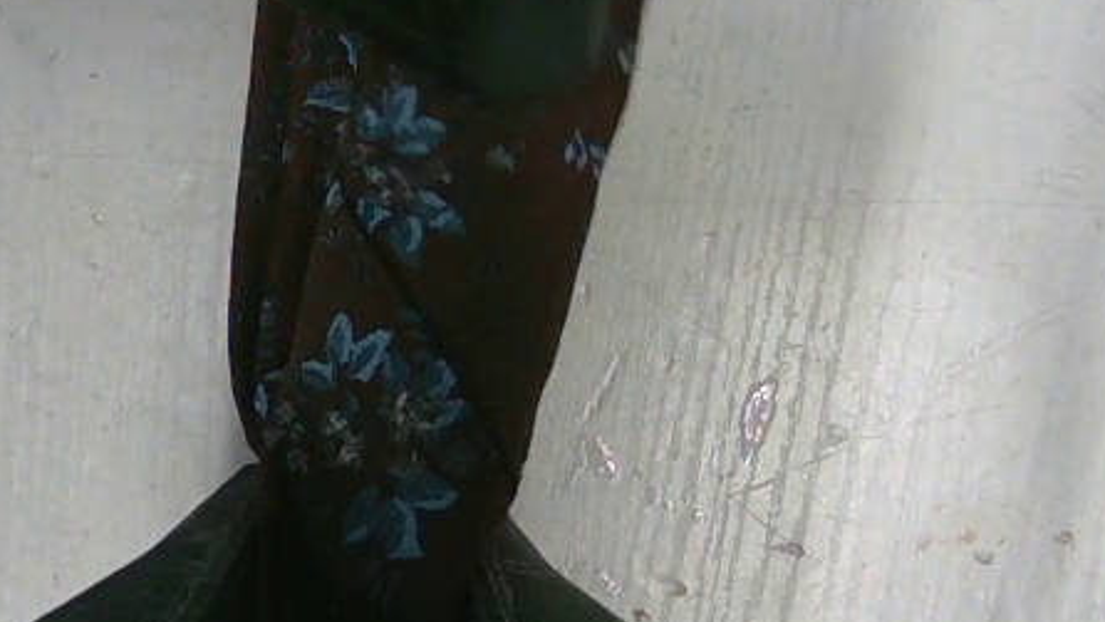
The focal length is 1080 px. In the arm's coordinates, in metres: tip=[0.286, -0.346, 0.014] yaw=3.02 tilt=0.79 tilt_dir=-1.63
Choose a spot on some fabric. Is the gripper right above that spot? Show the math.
Fabric: pixel (417, 189)
Spot straight below the gripper: (363, 496)
Error right in the image ≈ 0.008 m
Error up in the image ≈ 0.040 m
Image right, in the arm's axes = (cos(yaw), sin(yaw)) = (cos(3.02), sin(3.02)) = (-0.993, 0.121)
Image up, in the arm's axes = (-sin(yaw), cos(yaw)) = (-0.121, -0.993)
Move = error right × image right + error up × image up = 0.008 × (-0.993, 0.121) + 0.040 × (-0.121, -0.993) = (-0.013, -0.039) m
Target = tip + move = (0.286, -0.346) + (-0.013, -0.039) = (0.273, -0.385) m
Distance to move = √((-0.013)² + (-0.039)²) = 0.041 m
Lined up (within 0.02 m)? 0.041 ≥ 0.02, so no
